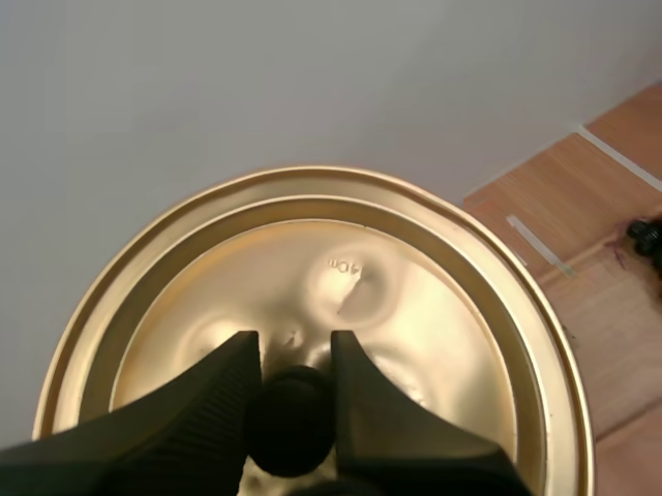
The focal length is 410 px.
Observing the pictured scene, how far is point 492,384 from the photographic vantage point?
130 millimetres

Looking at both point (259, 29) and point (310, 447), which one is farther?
point (259, 29)

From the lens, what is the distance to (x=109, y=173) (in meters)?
0.27

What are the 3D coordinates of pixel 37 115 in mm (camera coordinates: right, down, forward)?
(-168, -71, 224)

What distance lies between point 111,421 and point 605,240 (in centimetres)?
51.0

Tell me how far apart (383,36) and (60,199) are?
0.26 meters

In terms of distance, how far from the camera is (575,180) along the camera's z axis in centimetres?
51.6

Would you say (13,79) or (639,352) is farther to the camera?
(639,352)

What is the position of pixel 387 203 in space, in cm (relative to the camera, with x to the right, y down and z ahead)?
(1.8, -1.3, 13.9)

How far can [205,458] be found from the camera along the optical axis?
0.08 m

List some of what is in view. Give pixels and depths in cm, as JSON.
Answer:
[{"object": "lid", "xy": [413, 310], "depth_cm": 13.6}]

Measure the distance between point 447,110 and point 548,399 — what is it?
1.092 feet

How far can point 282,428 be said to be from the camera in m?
0.11

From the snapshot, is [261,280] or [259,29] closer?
[261,280]

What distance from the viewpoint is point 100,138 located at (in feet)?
0.83

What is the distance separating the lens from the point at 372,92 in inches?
13.20

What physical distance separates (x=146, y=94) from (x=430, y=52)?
0.22 meters

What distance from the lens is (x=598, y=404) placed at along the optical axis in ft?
1.26
